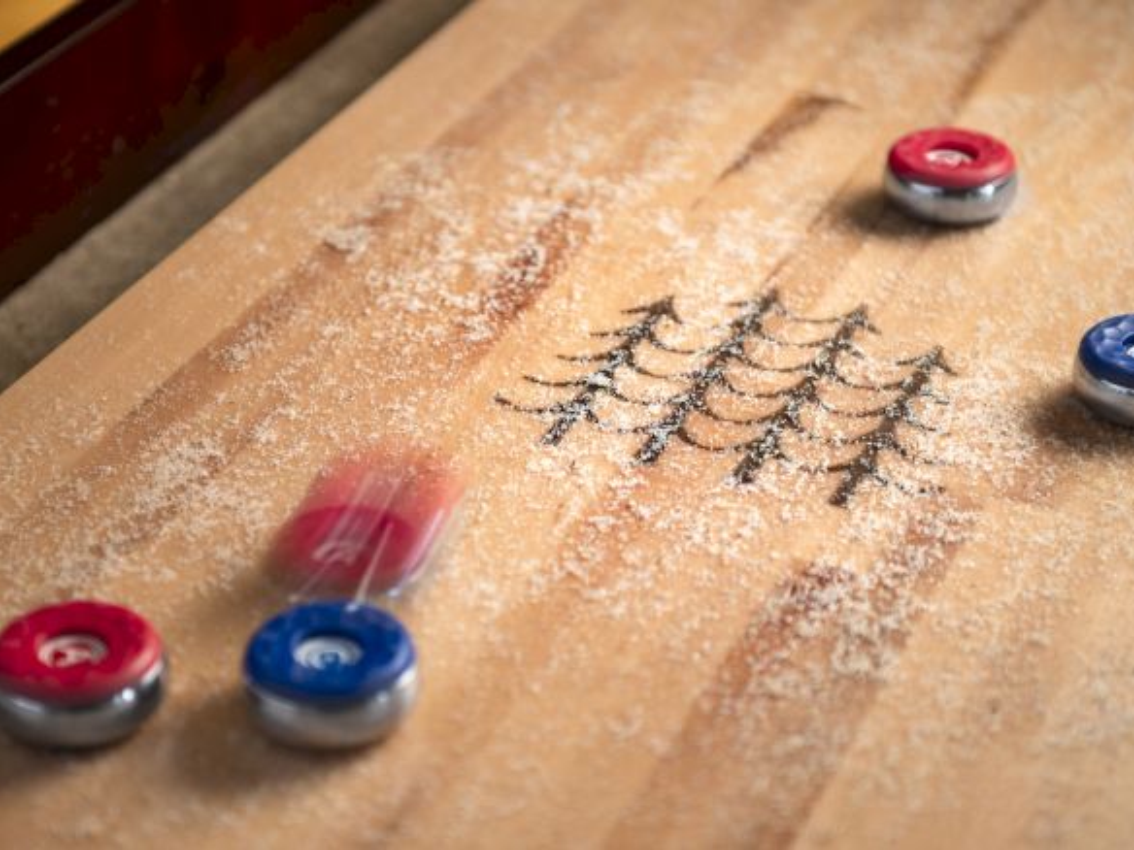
the blue puck at column 331, row 674, width
(A) 0.057 meters (B) 0.187 meters (C) 0.340 meters (D) 0.103 meters
(A) 0.057 meters
I'd like to know the width of the red puck in motion at column 369, row 523.
(A) 0.100 meters (B) 0.027 meters (C) 0.052 meters (D) 0.192 meters
(C) 0.052 meters
What's the range from the camera to the puck chrome base at column 78, row 717?
(A) 1.802 meters (B) 3.447 meters (C) 0.942 meters
(C) 0.942 meters
What's the length of the vector from the puck chrome base at column 78, row 717 to the blue puck at column 331, row 674?
(A) 0.084 meters (B) 0.136 meters
(A) 0.084 meters
i need the depth for the red puck in motion at column 369, row 523
(A) 1.043 meters (B) 0.487 meters (C) 0.228 meters
(A) 1.043 meters
